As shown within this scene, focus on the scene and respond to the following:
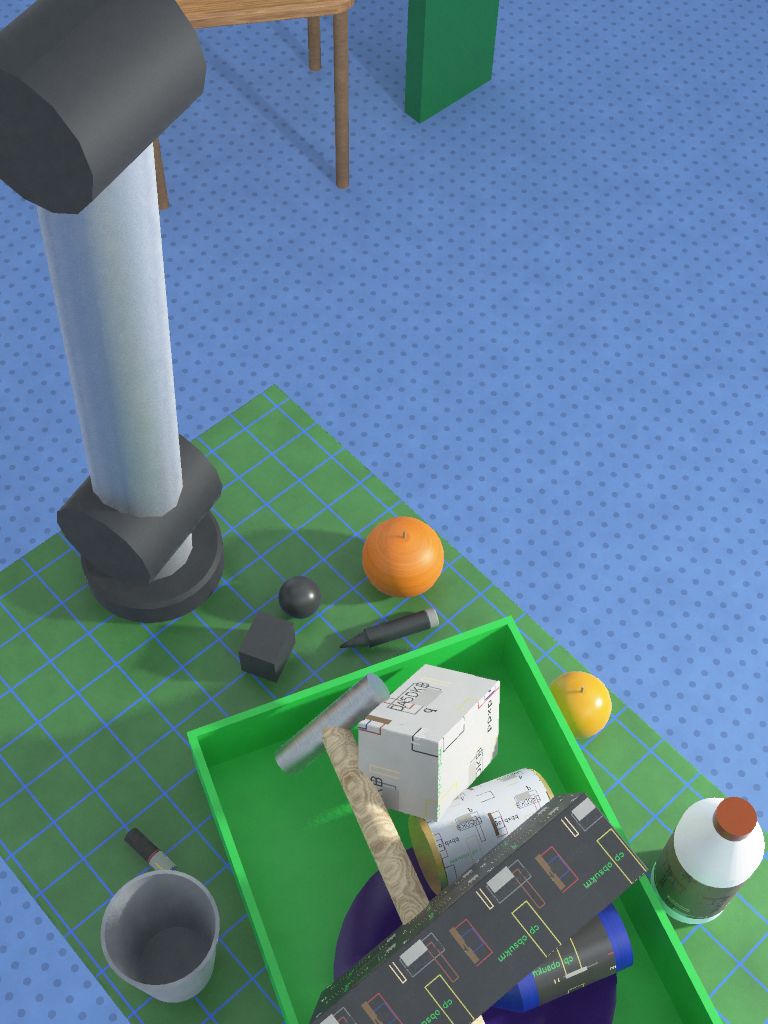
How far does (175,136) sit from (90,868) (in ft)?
6.865

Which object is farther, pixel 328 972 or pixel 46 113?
pixel 328 972

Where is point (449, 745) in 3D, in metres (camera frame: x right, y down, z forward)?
(0.051, 0.183, 1.045)

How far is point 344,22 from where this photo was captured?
2461 mm

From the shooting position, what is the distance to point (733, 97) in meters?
2.982

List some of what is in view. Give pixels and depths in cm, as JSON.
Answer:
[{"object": "ball", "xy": [299, 597], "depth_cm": 122.6}, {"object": "box", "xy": [430, 740], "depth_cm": 102.8}]

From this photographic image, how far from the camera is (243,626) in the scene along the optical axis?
49.29 inches

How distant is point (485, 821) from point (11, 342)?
1.803m

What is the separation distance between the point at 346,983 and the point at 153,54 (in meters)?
0.618

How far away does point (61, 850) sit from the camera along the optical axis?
1133mm

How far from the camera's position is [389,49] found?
305.2 cm

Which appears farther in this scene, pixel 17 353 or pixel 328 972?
pixel 17 353

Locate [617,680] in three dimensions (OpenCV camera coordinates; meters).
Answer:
(0.385, 0.278, 2.194)

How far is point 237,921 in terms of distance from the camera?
3.617 feet

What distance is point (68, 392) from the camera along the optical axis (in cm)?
250.0

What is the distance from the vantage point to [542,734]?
3.868 ft

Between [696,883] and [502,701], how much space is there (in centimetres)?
25.2

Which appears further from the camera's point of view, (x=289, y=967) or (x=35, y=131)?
(x=289, y=967)
